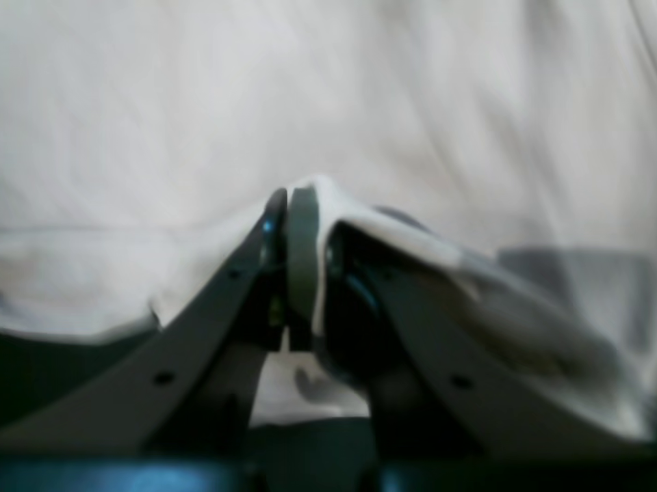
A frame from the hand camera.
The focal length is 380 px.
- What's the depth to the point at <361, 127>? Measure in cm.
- 16.6 cm
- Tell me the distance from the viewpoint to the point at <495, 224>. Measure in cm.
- 15.1 cm
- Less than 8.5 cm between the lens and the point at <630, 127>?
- No
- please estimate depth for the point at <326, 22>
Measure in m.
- 0.166 m
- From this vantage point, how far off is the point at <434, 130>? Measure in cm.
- 15.6 cm
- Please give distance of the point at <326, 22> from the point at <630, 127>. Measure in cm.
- 12.4 cm
